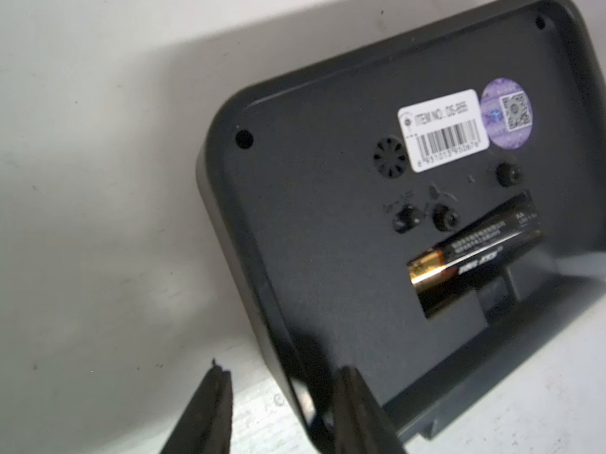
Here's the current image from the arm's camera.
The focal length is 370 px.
<question>How far is the white barcode sticker at (x=443, y=131) beyond where the jaws currently end, along the gripper axis? Tell me briefly.</question>
<answer>About 0.05 m along the axis.</answer>
<question>Give the horizontal offset in the image from the fingertips to the white barcode sticker at (x=443, y=131). Tell me briefly.</question>
<answer>Should be 0.05 m right.</answer>
<question>As viewed from the wrist camera, by how much is the white barcode sticker at (x=443, y=131) above or below the gripper's line? Tell me briefly.</question>
<answer>It's 0.05 m up.</answer>
